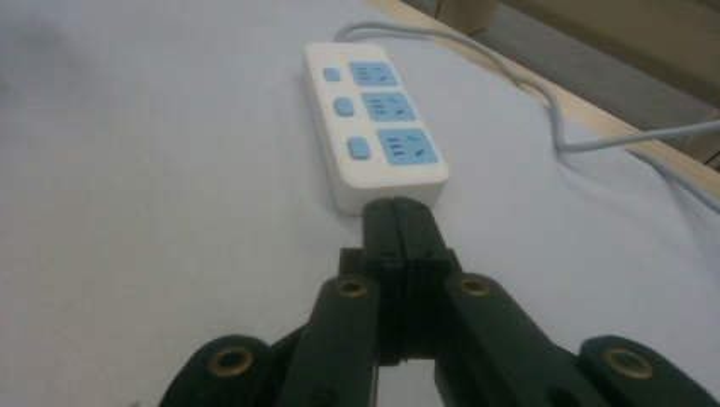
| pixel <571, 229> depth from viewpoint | 262 mm |
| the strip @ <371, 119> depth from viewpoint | 253 mm |
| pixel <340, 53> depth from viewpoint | 305 mm |
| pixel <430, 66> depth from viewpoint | 374 mm |
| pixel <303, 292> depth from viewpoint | 197 mm |
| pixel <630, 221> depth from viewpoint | 278 mm |
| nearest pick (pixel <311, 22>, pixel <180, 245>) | Pixel <180, 245> |
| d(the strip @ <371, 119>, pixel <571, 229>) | 162 mm |
